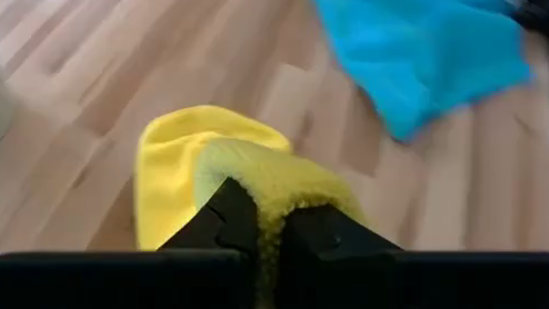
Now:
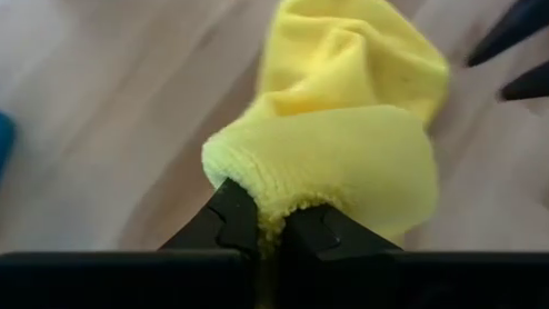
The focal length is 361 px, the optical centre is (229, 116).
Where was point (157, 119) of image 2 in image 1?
hidden
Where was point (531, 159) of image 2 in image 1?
[380, 215]
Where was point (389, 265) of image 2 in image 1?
on the gripper
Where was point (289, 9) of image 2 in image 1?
[151, 139]
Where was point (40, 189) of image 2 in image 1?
out of view
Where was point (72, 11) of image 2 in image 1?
out of view
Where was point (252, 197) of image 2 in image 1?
on the gripper
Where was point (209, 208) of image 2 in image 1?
on the gripper
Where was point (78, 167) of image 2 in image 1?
out of view
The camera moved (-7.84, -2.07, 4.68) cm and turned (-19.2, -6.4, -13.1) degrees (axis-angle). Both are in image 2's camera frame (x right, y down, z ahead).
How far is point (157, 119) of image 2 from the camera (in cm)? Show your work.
In image 1: hidden, so can't triangulate
Depth ≈ 28.3 cm
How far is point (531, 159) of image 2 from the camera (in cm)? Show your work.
In image 1: (380, 215)
Lens distortion: small
Without the rotation = (380, 215) rotated by (19.2, 6.4, 13.1) degrees = (408, 130)
Parallax in x = 408 − 531 = -123 px
Pixels from centre = 408 − 229 = 179 px
Depth = (focal length × move right − pixels from centre × move ahead) ÷ parallax = (361 × (-7.84) − 179 × 4.68) ÷ (-123) = (-2830.24 − 837.72) ÷ (-123) = -3667.96 ÷ (-123) = 29.8 cm
